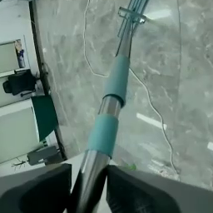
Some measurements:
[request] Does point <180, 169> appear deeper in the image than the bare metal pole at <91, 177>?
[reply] Yes
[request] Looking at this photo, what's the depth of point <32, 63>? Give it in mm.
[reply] 2834 millimeters
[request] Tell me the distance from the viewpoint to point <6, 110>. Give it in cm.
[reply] 274.8 centimeters
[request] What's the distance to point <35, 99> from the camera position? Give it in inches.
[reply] 110.7 inches
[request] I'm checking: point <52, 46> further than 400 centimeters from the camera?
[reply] No
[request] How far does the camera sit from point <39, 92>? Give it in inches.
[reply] 119.0 inches
